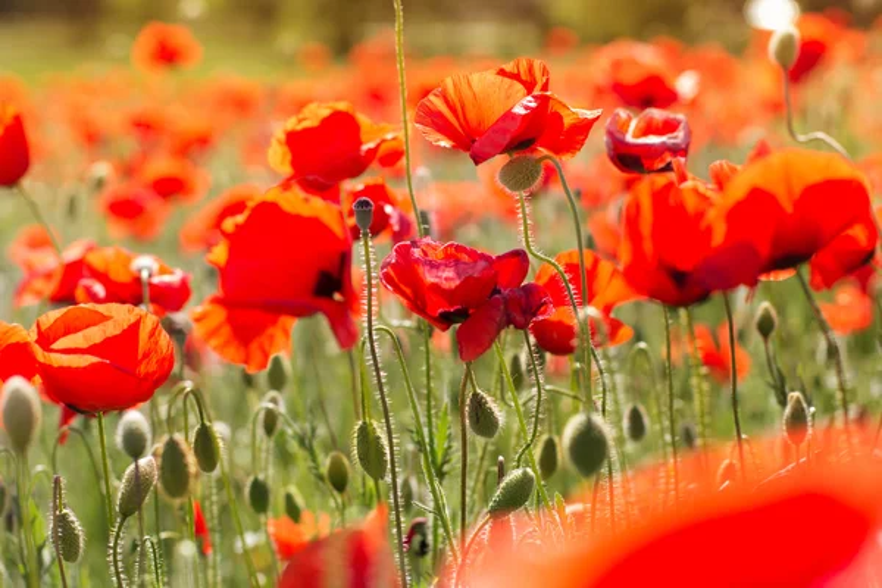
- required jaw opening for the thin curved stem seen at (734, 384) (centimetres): 0.2
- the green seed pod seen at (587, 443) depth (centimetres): 52.8
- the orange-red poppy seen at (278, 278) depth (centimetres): 66.0
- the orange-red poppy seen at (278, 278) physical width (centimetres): 6.8
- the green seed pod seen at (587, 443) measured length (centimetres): 1.9
